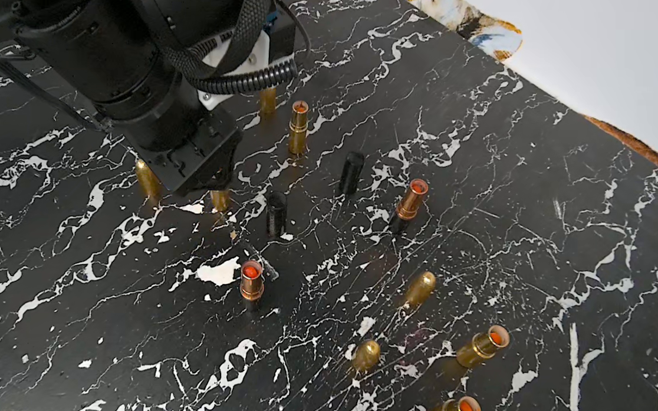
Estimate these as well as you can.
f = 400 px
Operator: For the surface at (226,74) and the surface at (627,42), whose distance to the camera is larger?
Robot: the surface at (627,42)
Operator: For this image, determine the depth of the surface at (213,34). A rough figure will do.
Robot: 8 in
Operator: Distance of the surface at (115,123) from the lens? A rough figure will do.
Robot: 9 in
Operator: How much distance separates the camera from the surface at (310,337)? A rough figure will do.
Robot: 14 in
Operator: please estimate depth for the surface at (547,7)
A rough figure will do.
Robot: 21 in
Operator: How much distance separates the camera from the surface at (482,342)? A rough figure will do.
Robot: 13 in
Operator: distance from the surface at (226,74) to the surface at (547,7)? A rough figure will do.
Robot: 19 in
